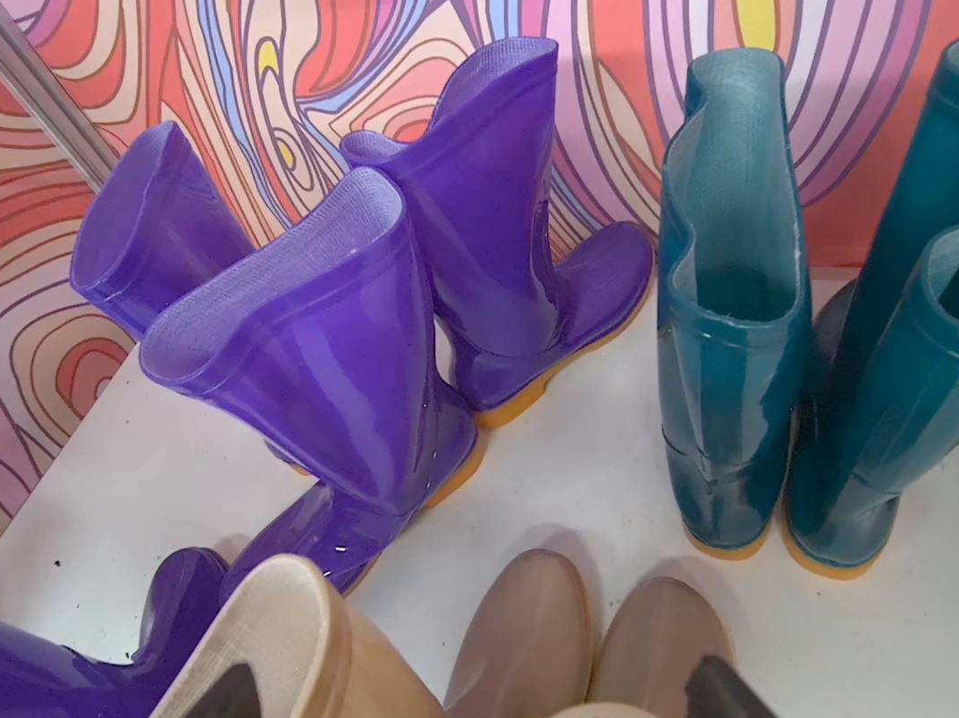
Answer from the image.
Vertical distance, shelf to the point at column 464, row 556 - 0.0 inches.
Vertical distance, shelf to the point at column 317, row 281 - 10.3 inches.
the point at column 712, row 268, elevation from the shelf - 10.5 inches.
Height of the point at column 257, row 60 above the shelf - 8.9 inches.
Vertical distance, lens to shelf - 17.6 inches.
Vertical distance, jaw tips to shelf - 13.6 inches.
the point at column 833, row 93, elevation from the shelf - 5.7 inches.
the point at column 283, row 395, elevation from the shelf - 8.6 inches.
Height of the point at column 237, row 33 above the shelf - 9.9 inches.
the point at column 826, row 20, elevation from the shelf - 7.8 inches.
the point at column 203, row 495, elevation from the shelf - 0.0 inches.
